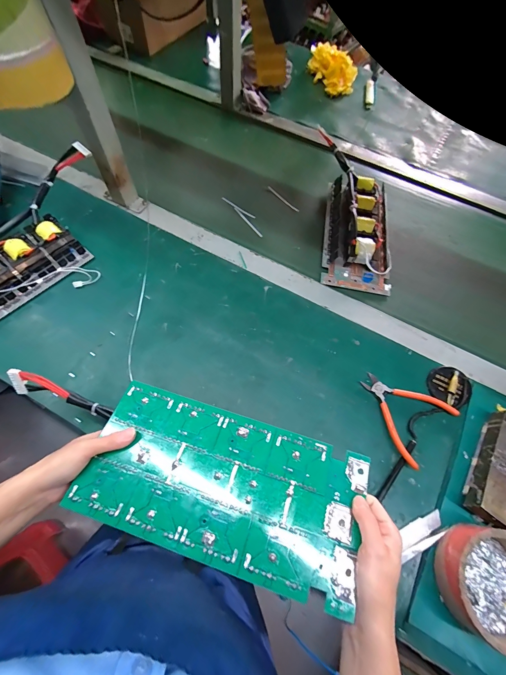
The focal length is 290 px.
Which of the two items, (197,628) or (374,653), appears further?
(374,653)

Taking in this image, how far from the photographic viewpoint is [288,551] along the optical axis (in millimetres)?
275

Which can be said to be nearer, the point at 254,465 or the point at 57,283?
the point at 254,465

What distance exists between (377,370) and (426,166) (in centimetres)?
59.1

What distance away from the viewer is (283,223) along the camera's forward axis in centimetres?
65.7

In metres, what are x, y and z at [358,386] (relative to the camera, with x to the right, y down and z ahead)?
(0.180, 0.082, 0.501)

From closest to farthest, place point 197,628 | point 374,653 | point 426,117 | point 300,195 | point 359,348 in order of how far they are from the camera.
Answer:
point 197,628, point 374,653, point 359,348, point 300,195, point 426,117

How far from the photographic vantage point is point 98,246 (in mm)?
596

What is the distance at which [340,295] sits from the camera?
0.579 m

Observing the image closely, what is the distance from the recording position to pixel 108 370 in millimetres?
485

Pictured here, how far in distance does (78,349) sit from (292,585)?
1.488 feet

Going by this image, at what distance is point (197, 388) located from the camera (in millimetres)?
487

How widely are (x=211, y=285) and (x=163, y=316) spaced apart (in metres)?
0.110

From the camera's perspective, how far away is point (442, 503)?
16.93 inches

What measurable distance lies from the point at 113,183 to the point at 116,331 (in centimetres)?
29.8

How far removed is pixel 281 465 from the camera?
0.315 metres

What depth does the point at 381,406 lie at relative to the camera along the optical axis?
0.480 meters

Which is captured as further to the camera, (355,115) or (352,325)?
(355,115)

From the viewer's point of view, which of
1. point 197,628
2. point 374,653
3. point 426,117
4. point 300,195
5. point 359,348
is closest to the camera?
point 197,628

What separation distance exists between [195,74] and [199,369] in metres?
0.924

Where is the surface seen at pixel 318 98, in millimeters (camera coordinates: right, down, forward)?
(191, -699, 862)

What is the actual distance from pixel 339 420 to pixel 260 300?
0.832 ft

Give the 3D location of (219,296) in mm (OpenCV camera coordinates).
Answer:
(-64, -78, 560)
